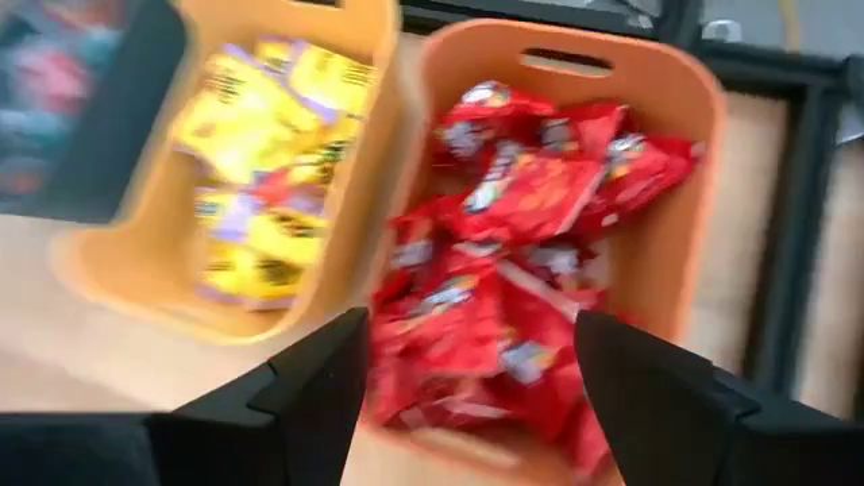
Q1. How should I move — left/right, up/down — so the gripper aims at the orange bin seen at [655, 78]?
[A] 9.5 centimeters right and 5.7 centimeters up [B] 9.5 centimeters left and 5.7 centimeters up [C] 9.5 centimeters left and 5.7 centimeters down [D] 9.5 centimeters right and 5.7 centimeters down
A1. A

Q2. What distance is the yellow bin seen at [122, 262] from the robot's fingertips?
[A] 48.7 centimeters [B] 23.7 centimeters
A2. B

Q3. distance camera the orange bin seen at [655, 78]
[A] 21.1 centimeters [B] 11.6 centimeters [C] 38.2 centimeters
A3. A

